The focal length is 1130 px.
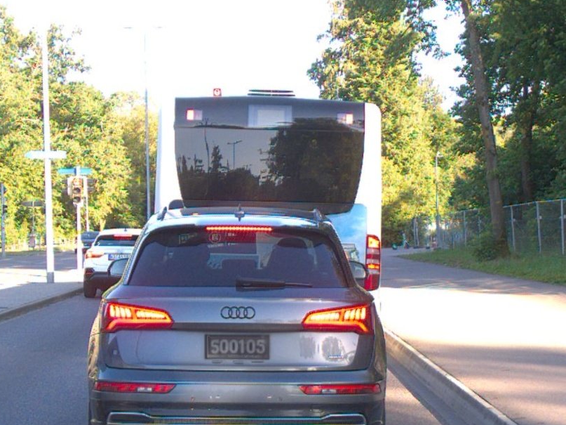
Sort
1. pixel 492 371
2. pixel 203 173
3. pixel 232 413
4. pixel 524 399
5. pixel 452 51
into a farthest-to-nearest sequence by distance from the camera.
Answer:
pixel 452 51 → pixel 203 173 → pixel 492 371 → pixel 524 399 → pixel 232 413

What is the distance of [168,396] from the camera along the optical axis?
651cm

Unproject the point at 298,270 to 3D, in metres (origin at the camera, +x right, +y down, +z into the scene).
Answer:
(0.09, 0.32, 6.59)

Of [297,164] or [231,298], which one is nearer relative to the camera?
[231,298]

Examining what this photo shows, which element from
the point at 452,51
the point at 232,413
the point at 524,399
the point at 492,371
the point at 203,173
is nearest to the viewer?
the point at 232,413

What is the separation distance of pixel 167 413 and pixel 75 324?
40.7 ft

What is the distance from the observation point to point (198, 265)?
264 inches

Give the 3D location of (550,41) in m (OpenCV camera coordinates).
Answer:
(10.00, -6.07, 42.47)

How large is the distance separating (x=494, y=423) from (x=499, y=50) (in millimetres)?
36825

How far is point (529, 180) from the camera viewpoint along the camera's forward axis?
172 feet

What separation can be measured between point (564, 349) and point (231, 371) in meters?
6.90

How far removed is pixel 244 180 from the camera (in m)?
12.4

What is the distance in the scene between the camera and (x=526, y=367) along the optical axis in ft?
36.5

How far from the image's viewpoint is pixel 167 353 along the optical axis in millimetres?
6532

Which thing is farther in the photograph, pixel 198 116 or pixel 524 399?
pixel 198 116

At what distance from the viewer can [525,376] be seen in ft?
34.4

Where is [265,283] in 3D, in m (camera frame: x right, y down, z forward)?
(-0.10, 0.39, 6.61)

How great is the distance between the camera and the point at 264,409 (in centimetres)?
645

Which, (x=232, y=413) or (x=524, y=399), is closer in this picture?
(x=232, y=413)

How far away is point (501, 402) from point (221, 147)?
4.61 metres

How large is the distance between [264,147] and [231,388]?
618 cm

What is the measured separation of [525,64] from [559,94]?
4.43 meters

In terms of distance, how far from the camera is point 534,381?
1004 cm
